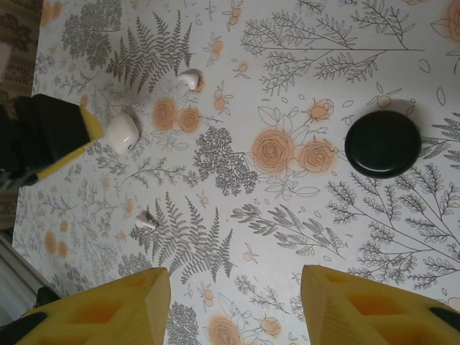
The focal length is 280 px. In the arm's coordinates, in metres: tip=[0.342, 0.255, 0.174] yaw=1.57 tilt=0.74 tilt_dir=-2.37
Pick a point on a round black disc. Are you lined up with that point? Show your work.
Round black disc: at (382, 144)
Going straight down, the gripper lands at: (339, 225)
Offset right in the picture: about 0.036 m
Offset up in the picture: about 0.059 m
Picture right, in the arm's axes = (cos(yaw), sin(yaw)) = (cos(1.57), sin(1.57)) = (0.001, 1.000)
Picture up, in the arm's axes = (-sin(yaw), cos(yaw)) = (-1.000, 0.001)
Move = offset right * picture right + offset up * picture up = 0.036 * (0.001, 1.000) + 0.059 * (-1.000, 0.001) = (-0.059, 0.036) m
New position = tip + move = (0.342, 0.255) + (-0.059, 0.036) = (0.283, 0.291) m
Length of the move = sqrt((-0.059)^2 + 0.036^2) = 0.069 m
Lined up (within 0.02 m)? 0.069 >= 0.02, so no
